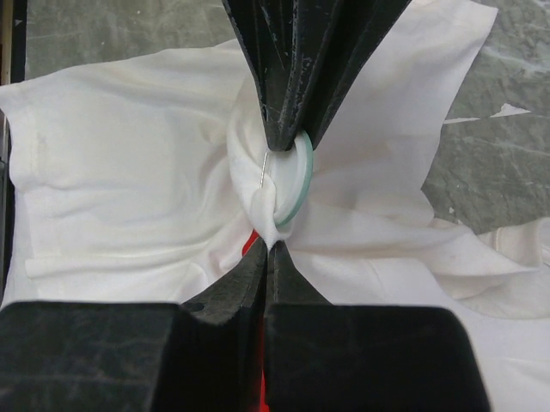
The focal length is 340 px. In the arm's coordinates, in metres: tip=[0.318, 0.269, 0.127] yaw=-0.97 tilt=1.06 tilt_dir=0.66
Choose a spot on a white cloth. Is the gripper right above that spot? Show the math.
White cloth: pixel (136, 216)
Where the gripper would land: (292, 254)
Gap right in the picture ≈ -0.129 m
Gap up in the picture ≈ 0.031 m
Picture right, in the arm's axes = (cos(yaw), sin(yaw)) = (cos(-0.97), sin(-0.97)) = (0.565, -0.825)
Picture up, in the arm's axes = (-sin(yaw), cos(yaw)) = (0.825, 0.565)
Move = gap right × picture right + gap up × picture up = -0.129 × (0.565, -0.825) + 0.031 × (0.825, 0.565) = (-0.047, 0.124) m
Goal = tip + move = (0.318, 0.269) + (-0.047, 0.124) = (0.271, 0.393) m
Length of the move = √((-0.047)² + 0.124²) = 0.133 m
Lined up (within 0.02 m)? 0.133 ≥ 0.02, so no
